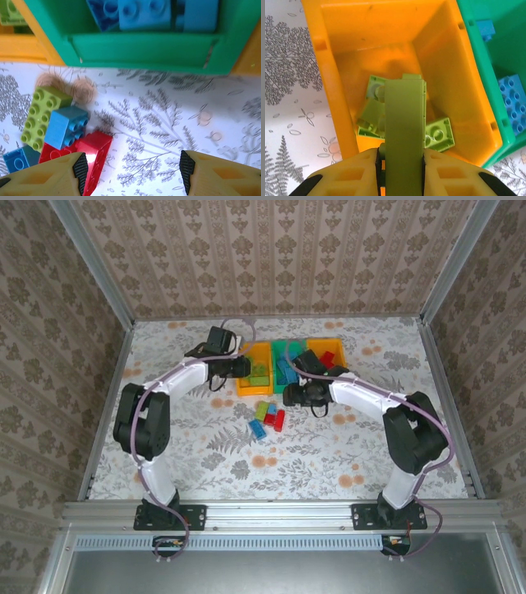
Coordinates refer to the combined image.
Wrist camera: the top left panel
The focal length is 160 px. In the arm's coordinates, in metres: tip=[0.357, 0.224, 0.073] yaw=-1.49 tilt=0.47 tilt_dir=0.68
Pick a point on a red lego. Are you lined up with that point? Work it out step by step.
Red lego: pixel (96, 149)
Where the gripper would land: (150, 131)
Error right in the picture ≈ -0.041 m
Error up in the picture ≈ -0.009 m
Picture right, in the arm's axes = (cos(yaw), sin(yaw)) = (cos(-1.49), sin(-1.49)) = (0.081, -0.997)
Picture up, in the arm's axes = (-sin(yaw), cos(yaw)) = (0.997, 0.081)
Move = error right × picture right + error up × picture up = -0.041 × (0.081, -0.997) + (-0.009) × (0.997, 0.081) = (-0.012, 0.040) m
Goal = tip + move = (0.357, 0.224) + (-0.012, 0.040) = (0.345, 0.264) m
Distance to move = √((-0.012)² + 0.040²) = 0.042 m
Lined up (within 0.02 m)? 0.042 ≥ 0.02, so no
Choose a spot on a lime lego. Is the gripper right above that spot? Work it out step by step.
Lime lego: pixel (41, 116)
Where the gripper would land: (150, 131)
Error right in the picture ≈ -0.105 m
Error up in the picture ≈ 0.016 m
Picture right, in the arm's axes = (cos(yaw), sin(yaw)) = (cos(-1.49), sin(-1.49)) = (0.081, -0.997)
Picture up, in the arm's axes = (-sin(yaw), cos(yaw)) = (0.997, 0.081)
Move = error right × picture right + error up × picture up = -0.105 × (0.081, -0.997) + 0.016 × (0.997, 0.081) = (0.007, 0.106) m
Goal = tip + move = (0.357, 0.224) + (0.007, 0.106) = (0.364, 0.330) m
Distance to move = √(0.007² + 0.106²) = 0.106 m
Lined up (within 0.02 m)? 0.106 ≥ 0.02, so no
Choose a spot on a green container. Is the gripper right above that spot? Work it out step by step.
Green container: pixel (142, 49)
Where the gripper would land: (150, 131)
Error right in the picture ≈ 0.003 m
Error up in the picture ≈ 0.067 m
Picture right, in the arm's axes = (cos(yaw), sin(yaw)) = (cos(-1.49), sin(-1.49)) = (0.081, -0.997)
Picture up, in the arm's axes = (-sin(yaw), cos(yaw)) = (0.997, 0.081)
Move = error right × picture right + error up × picture up = 0.003 × (0.081, -0.997) + 0.067 × (0.997, 0.081) = (0.067, 0.002) m
Goal = tip + move = (0.357, 0.224) + (0.067, 0.002) = (0.424, 0.226) m
Distance to move = √(0.067² + 0.002²) = 0.067 m
Lined up (within 0.02 m)? 0.067 ≥ 0.02, so no
